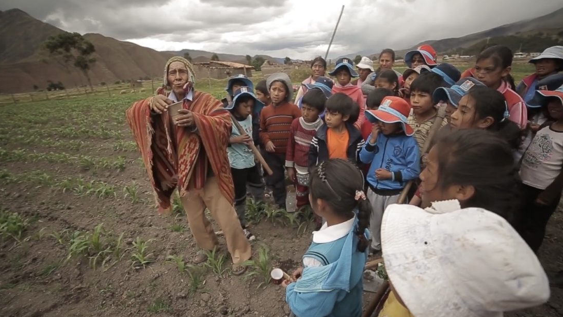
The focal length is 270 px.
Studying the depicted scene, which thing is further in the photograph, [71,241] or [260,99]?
[260,99]

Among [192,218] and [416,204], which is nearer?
[416,204]

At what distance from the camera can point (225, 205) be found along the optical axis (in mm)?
2728

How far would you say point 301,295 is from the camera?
4.28ft

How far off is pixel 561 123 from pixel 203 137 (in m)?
2.99

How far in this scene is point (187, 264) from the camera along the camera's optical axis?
117 inches

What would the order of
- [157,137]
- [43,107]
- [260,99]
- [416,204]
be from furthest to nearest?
[43,107], [260,99], [157,137], [416,204]

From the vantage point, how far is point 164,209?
2827mm

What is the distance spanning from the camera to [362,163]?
9.38 feet

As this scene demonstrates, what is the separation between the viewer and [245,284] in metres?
2.66

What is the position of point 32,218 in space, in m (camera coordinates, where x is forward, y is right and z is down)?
(4.01, -3.74, 0.90)

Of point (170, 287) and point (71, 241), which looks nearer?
point (170, 287)

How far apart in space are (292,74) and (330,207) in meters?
24.0

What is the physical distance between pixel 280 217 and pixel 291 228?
23 cm

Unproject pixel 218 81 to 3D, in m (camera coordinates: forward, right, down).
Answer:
(32.80, -7.68, -9.33)

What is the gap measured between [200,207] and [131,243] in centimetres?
131

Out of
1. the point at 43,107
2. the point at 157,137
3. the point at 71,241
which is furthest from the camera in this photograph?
the point at 43,107

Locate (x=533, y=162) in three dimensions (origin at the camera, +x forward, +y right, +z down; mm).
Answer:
(2319, 2207, 39)

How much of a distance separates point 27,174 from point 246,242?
553cm

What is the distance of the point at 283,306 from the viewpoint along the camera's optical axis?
7.94 feet

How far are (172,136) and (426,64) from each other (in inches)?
145

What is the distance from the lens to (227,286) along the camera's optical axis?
8.72ft

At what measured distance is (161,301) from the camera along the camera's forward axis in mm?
2519
